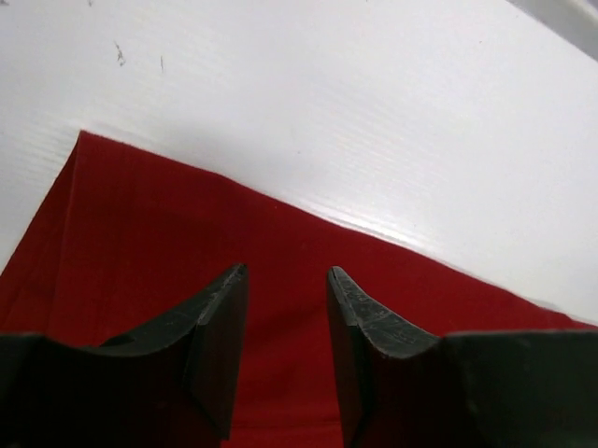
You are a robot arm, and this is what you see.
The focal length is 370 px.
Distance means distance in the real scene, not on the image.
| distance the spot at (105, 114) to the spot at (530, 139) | 28.6 cm. |
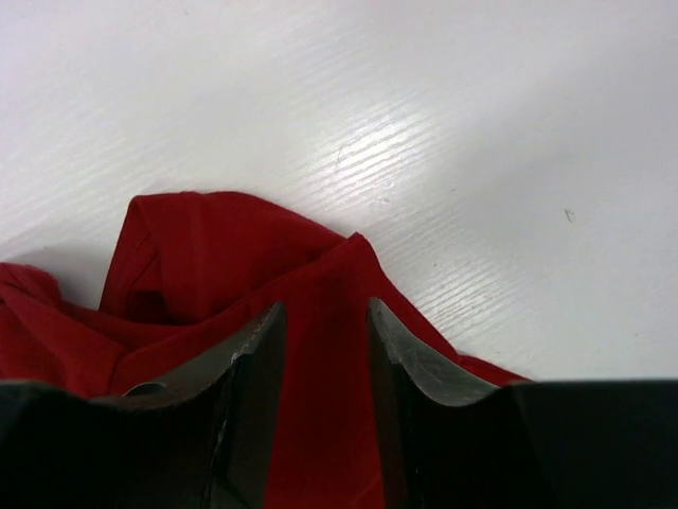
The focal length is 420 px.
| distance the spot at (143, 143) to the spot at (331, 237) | 9.7 cm. |
